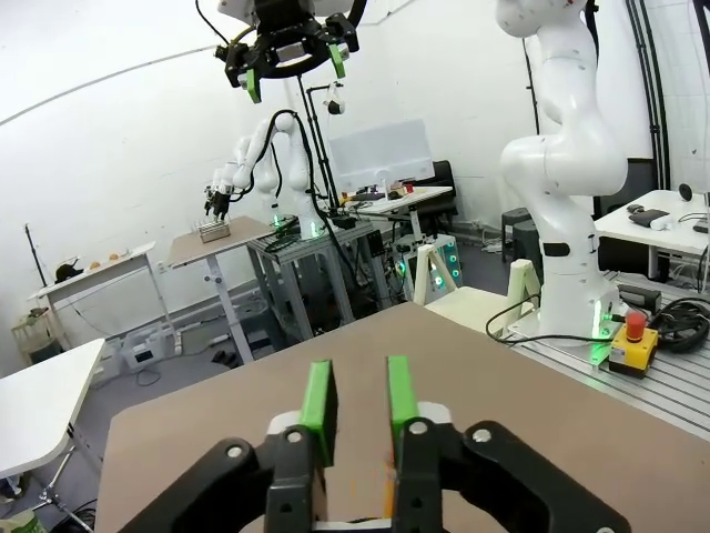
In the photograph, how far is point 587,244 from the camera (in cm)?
63.7

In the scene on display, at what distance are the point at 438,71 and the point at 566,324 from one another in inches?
141.28

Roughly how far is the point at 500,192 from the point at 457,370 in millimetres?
3333

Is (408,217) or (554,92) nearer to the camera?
(554,92)

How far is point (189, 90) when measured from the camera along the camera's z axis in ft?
11.47

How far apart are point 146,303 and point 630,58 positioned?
14.835 ft

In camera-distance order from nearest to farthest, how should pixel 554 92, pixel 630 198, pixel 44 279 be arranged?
pixel 554 92
pixel 630 198
pixel 44 279

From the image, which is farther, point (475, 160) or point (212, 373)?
point (475, 160)

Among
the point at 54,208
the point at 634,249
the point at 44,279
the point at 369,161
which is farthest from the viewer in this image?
the point at 54,208

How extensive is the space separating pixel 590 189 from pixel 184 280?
3871 millimetres

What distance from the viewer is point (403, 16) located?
366.0 cm

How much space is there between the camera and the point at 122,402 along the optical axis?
250.6cm

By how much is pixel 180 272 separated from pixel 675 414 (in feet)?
13.21

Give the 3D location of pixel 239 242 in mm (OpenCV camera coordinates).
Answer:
(-635, -172, 2084)

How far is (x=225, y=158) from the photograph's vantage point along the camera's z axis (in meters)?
3.80

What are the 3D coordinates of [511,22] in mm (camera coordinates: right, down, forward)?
(299, -489, 635)

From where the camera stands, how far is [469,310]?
1146 mm

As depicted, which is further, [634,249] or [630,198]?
[630,198]

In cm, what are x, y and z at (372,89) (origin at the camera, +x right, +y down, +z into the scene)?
(16.0, -209.2, 422.2)

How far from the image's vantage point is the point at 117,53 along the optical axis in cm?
308.0

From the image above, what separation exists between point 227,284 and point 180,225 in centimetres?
77.8

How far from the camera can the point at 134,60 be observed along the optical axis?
3182mm

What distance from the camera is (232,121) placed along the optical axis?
3.76 meters
